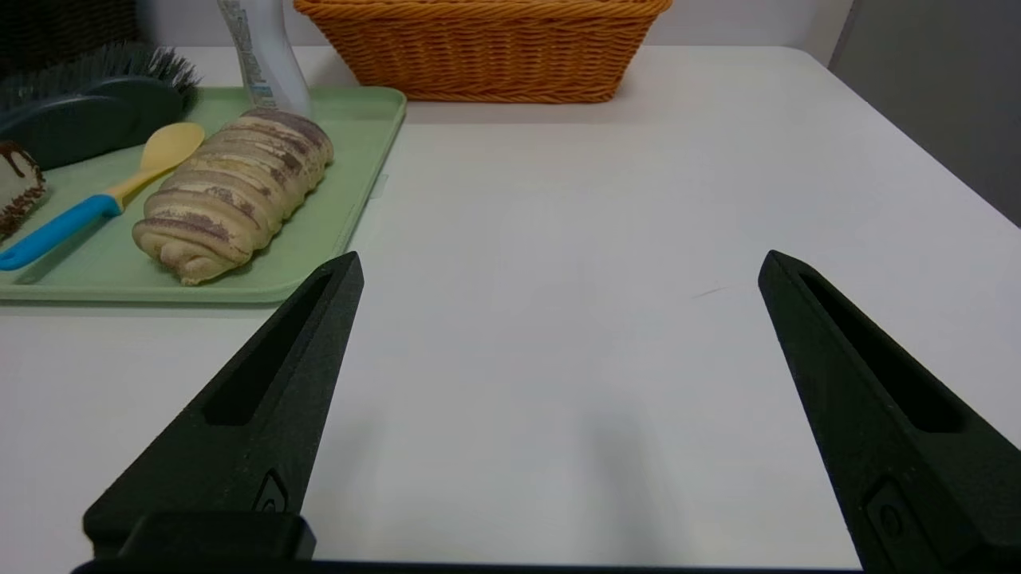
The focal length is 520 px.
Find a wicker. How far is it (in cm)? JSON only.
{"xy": [455, 50], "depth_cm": 41.1}
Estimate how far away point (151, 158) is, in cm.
35.8
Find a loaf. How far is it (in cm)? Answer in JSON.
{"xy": [221, 206], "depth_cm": 26.2}
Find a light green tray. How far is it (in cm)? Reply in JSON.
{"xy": [97, 269], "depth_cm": 28.0}
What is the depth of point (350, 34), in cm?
40.4
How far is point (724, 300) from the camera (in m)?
0.265
